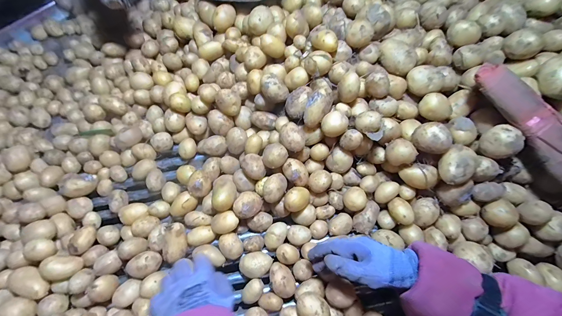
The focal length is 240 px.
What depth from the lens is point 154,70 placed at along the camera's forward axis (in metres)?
0.566

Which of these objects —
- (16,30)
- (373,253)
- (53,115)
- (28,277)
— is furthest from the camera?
(16,30)

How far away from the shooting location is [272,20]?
1.667ft

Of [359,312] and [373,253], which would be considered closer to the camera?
[373,253]

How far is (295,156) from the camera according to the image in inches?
17.60

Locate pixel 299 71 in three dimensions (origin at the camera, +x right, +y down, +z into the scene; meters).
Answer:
(0.034, -0.160, 0.451)

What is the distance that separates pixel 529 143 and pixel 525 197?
101 mm

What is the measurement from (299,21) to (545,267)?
0.606 meters

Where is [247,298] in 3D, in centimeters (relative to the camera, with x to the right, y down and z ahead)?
(-5.4, 22.5, 39.1)

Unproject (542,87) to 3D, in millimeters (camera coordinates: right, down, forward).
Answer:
(413, -111, 386)

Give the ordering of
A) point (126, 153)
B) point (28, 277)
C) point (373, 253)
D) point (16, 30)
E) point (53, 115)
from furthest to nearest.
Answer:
point (16, 30), point (53, 115), point (126, 153), point (28, 277), point (373, 253)

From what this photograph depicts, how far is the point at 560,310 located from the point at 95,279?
606 mm

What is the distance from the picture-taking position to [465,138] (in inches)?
15.68

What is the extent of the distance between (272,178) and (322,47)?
0.816 feet

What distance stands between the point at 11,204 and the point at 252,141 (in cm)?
46.2

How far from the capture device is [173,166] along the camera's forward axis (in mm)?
523

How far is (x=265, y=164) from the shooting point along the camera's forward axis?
43.7 centimetres

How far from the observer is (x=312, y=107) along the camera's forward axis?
410 millimetres

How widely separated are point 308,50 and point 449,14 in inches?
11.80

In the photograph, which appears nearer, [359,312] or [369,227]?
[359,312]

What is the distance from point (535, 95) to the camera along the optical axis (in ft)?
1.239

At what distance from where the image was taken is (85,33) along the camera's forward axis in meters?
0.639

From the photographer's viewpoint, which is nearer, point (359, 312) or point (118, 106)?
point (359, 312)
